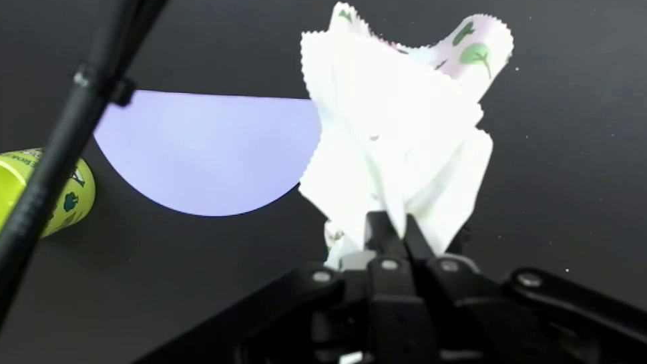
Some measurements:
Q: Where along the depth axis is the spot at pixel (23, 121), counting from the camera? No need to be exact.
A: It's roughly 50 cm from the lens.
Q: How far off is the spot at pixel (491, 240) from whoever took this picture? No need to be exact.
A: It's 47 cm away.
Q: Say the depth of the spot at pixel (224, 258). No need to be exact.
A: It's roughly 50 cm from the lens.
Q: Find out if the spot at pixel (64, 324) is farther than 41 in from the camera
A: no
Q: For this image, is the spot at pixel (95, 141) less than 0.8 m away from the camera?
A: yes
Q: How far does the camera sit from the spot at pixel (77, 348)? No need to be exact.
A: Depth: 55 cm.
